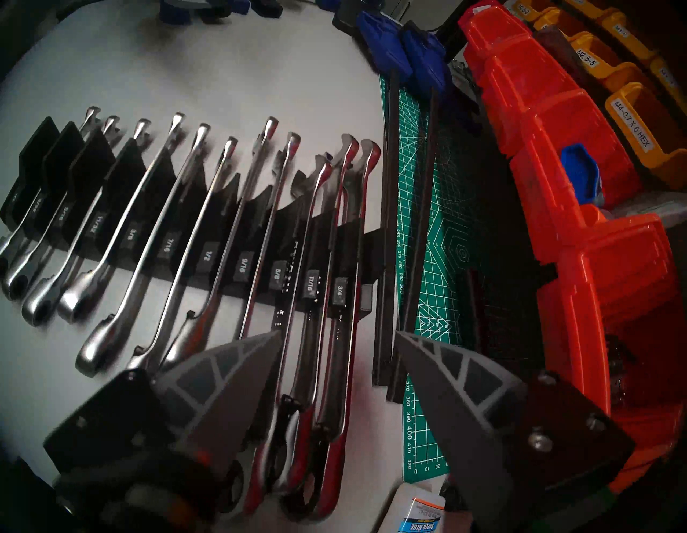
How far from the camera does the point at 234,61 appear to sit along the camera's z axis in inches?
8.44

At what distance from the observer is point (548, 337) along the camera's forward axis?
0.12 m

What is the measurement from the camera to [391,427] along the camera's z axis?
15.8cm

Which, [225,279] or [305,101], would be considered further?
[305,101]

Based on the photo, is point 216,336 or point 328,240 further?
point 328,240

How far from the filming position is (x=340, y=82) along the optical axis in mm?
272

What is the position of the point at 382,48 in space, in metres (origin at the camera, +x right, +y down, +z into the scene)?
(0.054, -0.268, 0.292)

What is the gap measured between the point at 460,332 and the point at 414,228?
0.324ft

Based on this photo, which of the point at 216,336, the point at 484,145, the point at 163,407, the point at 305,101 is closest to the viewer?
the point at 163,407

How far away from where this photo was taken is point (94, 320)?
110mm

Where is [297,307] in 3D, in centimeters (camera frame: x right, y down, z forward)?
(-2.4, 2.5, 15.1)

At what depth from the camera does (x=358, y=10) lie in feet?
1.17

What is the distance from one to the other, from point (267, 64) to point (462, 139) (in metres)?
0.27

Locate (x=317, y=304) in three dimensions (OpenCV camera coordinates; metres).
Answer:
(-0.012, 0.023, 0.145)

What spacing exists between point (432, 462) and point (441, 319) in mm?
106

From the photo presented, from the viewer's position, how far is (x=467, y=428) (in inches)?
2.57

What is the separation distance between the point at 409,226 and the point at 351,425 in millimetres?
164

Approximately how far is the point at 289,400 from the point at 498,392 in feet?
0.31

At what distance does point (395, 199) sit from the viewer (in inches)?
8.74

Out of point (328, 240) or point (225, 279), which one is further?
point (328, 240)

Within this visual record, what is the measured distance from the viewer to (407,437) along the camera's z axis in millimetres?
160

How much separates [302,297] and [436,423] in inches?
3.43

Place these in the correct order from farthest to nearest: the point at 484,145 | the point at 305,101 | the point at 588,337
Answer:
the point at 484,145 > the point at 305,101 > the point at 588,337
